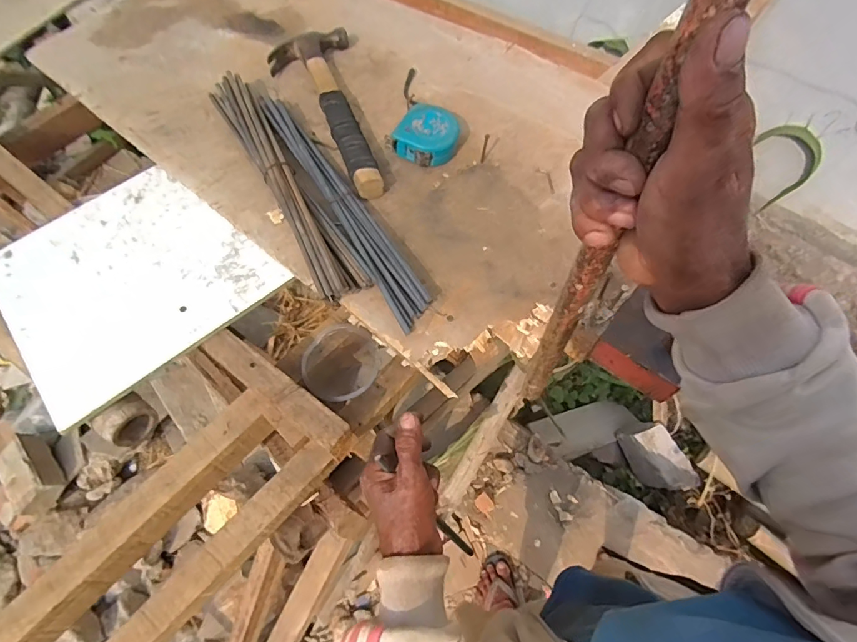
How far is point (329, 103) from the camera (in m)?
0.616
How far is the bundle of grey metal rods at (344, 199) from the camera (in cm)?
55.4
